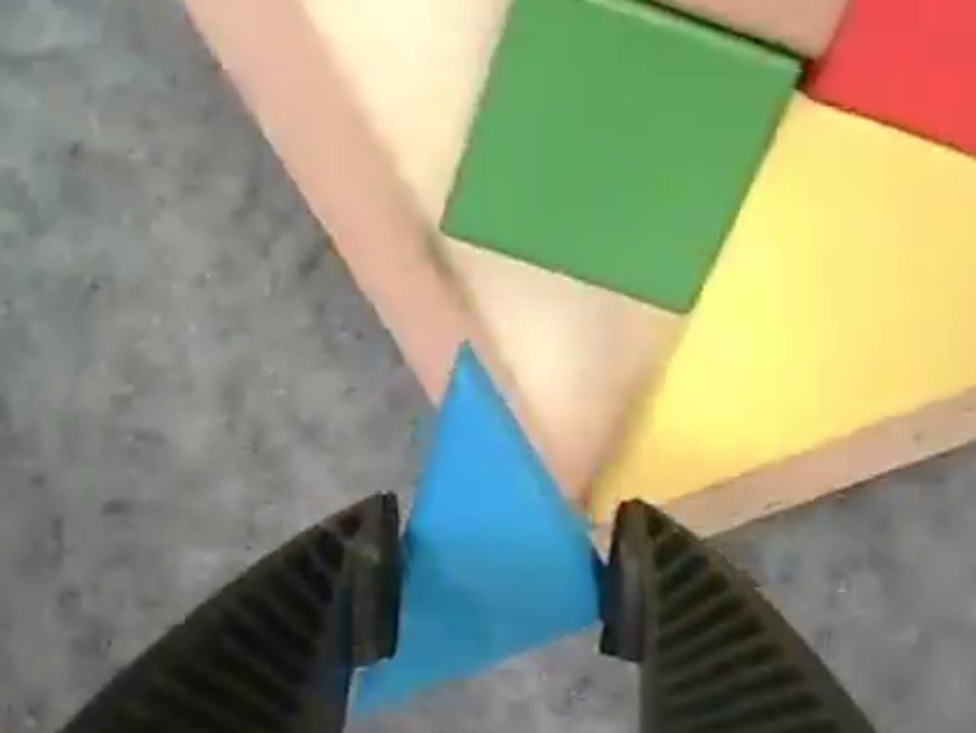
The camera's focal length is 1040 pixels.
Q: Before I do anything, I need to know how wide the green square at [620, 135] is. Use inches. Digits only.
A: 1.4
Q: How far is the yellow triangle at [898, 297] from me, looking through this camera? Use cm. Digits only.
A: 13.9
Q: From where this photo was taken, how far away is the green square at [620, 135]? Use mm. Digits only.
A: 128
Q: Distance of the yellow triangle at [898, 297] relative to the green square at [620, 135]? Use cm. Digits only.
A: 4.4
